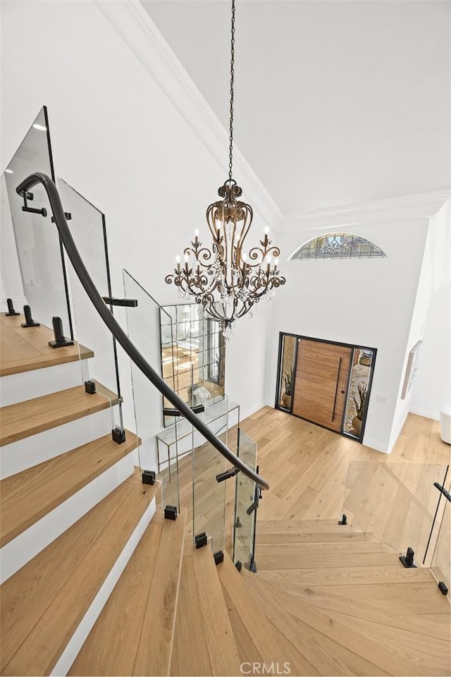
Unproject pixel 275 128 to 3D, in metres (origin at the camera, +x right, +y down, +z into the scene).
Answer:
(0.66, -2.74, 3.39)

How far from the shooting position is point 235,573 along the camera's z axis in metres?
1.69

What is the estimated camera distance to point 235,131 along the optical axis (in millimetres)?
3613

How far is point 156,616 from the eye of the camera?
3.26 ft

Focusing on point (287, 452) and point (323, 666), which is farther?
point (287, 452)

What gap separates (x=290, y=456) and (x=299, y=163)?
15.2ft

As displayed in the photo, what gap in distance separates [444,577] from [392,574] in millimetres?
418

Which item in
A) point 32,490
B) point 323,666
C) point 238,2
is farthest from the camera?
point 238,2

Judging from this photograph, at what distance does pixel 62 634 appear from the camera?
0.78 m

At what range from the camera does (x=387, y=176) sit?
141 inches

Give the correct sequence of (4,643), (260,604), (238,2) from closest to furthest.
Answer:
(4,643) < (260,604) < (238,2)

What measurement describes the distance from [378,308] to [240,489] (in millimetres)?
3601

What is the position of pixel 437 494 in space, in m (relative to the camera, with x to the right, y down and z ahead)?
(2.43, 1.79, 2.98)

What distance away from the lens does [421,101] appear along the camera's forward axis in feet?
8.51

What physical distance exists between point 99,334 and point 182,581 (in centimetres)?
144

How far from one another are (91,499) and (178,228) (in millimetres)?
3301

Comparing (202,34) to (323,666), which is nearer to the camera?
(323,666)

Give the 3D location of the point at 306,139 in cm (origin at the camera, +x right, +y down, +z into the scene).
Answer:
(106, -261, 341)

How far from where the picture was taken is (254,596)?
69.7 inches

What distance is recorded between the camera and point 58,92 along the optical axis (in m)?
2.31

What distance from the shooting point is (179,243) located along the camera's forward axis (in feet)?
12.0

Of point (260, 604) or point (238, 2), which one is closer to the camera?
point (260, 604)

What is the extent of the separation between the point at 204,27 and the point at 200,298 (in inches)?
106
